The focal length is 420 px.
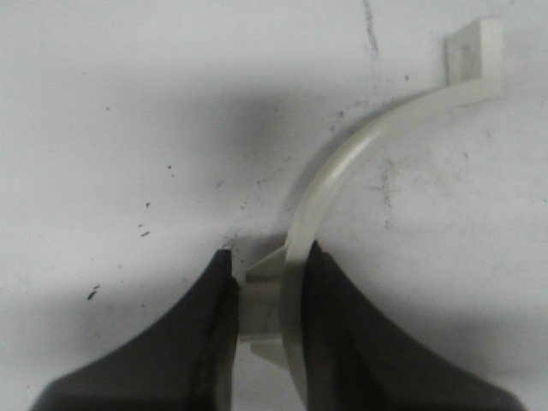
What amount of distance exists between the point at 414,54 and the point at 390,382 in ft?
0.326

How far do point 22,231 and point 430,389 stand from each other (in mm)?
123

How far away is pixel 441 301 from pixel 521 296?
0.025 m

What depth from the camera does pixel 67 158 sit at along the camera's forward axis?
13.0 centimetres

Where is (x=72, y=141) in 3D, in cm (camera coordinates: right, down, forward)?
(-6.2, -1.4, 13.0)

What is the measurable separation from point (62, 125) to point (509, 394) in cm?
13.0

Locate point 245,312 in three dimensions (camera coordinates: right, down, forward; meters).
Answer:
(-0.009, 0.037, 0.124)

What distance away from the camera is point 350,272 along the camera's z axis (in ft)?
0.438

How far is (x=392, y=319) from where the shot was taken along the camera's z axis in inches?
5.31

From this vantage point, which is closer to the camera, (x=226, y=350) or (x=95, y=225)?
(x=226, y=350)

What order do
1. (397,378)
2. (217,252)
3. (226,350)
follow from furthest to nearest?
(217,252), (226,350), (397,378)

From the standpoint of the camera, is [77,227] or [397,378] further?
[77,227]

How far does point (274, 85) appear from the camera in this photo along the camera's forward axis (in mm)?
130

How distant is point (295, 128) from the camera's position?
13.0cm

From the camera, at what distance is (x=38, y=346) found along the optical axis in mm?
133

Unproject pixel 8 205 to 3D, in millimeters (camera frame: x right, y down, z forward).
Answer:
(-82, 6, 131)

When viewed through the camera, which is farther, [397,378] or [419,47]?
[419,47]

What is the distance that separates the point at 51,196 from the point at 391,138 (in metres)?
0.105

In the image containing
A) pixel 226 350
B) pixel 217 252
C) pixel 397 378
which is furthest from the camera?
pixel 217 252

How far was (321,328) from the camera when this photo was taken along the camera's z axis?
0.101 meters

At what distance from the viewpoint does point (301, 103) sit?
0.130 metres

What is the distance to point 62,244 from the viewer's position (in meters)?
0.132

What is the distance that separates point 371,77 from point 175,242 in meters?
0.080
